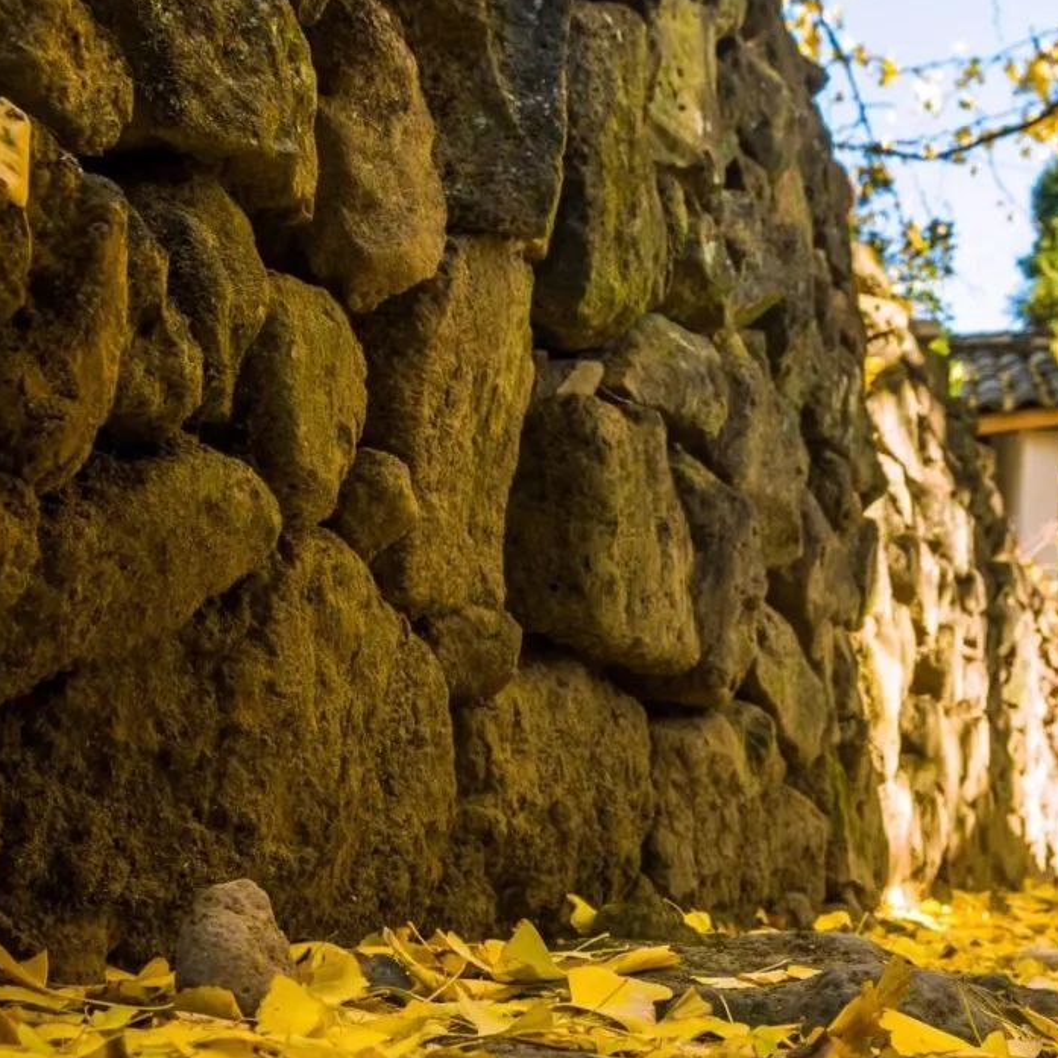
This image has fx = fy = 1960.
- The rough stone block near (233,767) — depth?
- Estimated at 1.7 m.
